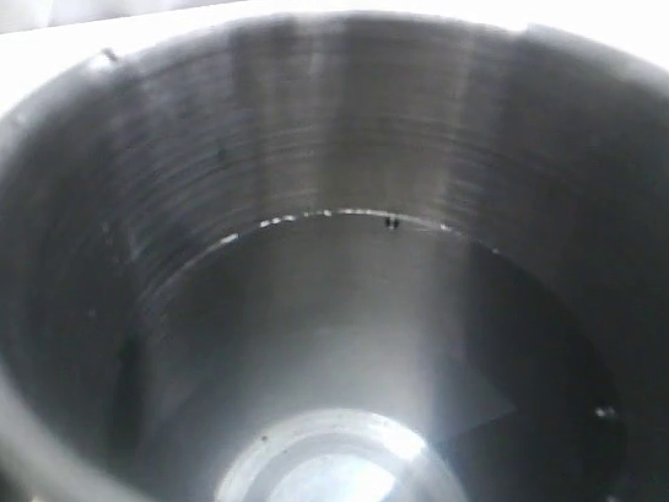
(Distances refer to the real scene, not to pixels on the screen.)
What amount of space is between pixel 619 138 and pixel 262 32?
54mm

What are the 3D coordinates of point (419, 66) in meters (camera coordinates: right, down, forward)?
(0.013, -0.029, 0.096)

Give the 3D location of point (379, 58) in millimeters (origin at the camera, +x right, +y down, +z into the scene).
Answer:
(7, -31, 96)

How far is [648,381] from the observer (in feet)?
0.292

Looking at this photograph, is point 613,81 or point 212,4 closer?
point 613,81

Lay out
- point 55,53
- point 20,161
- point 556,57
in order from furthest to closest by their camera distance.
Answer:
point 55,53 > point 556,57 > point 20,161

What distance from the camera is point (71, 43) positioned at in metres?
0.363

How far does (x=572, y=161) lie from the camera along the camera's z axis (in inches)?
3.71

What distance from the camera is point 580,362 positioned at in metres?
0.105

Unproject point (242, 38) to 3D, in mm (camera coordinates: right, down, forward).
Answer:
(-14, -32, 90)

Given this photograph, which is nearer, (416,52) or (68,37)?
(416,52)

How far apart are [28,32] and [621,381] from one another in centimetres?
40.0

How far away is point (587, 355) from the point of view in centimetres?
10.3

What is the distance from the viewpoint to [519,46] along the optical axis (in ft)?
0.296

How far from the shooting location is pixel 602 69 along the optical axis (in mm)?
86

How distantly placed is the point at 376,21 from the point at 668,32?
0.367m

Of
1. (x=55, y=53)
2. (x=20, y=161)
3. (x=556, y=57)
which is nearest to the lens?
(x=20, y=161)

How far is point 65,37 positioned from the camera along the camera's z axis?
37.0 centimetres

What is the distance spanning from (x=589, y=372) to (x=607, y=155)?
0.119ft

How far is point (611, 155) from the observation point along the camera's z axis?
8.9cm

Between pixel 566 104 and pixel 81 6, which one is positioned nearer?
pixel 566 104
